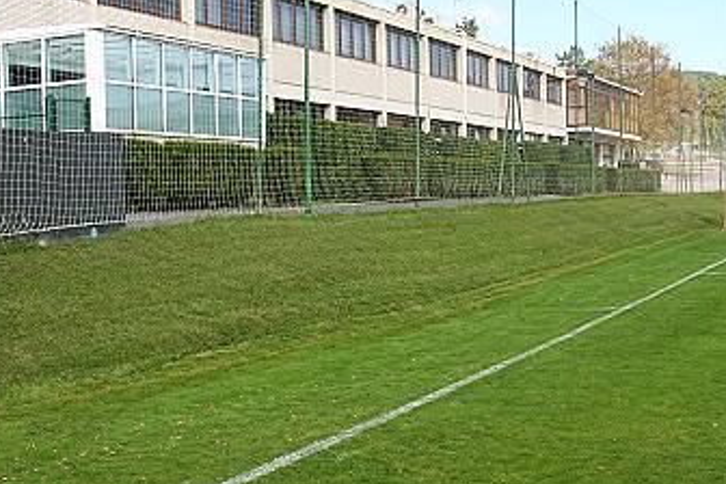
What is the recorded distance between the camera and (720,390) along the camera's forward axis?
769 cm

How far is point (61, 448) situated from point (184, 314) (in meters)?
5.20

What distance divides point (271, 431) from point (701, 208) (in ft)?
114

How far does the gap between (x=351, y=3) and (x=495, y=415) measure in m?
43.2

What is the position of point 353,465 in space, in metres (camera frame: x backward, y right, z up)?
(-5.81, -0.06, -1.27)

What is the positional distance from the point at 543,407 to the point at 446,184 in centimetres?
2108

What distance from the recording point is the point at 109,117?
804 inches

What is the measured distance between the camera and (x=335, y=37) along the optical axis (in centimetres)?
4781

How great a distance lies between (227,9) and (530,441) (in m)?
33.6

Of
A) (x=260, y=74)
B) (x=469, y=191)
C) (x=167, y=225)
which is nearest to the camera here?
(x=167, y=225)

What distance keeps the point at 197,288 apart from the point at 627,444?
756 centimetres

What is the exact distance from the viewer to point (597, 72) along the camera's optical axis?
76.5 m

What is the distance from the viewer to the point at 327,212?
68.8 ft

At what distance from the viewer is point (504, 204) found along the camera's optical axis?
30489 mm

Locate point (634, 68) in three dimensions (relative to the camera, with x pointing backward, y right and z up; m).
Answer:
(-81.13, 21.06, 13.54)

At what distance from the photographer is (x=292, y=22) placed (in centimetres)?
4334

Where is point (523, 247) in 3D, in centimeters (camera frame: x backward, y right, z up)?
(-2097, 325, -11)

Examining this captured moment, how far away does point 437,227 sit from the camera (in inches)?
833

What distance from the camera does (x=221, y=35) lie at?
127 ft

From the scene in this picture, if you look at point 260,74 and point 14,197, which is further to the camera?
point 260,74

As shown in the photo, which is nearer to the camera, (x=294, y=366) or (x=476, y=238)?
(x=294, y=366)

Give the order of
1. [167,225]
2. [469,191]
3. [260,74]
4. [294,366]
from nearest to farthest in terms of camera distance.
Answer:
[294,366] → [167,225] → [260,74] → [469,191]
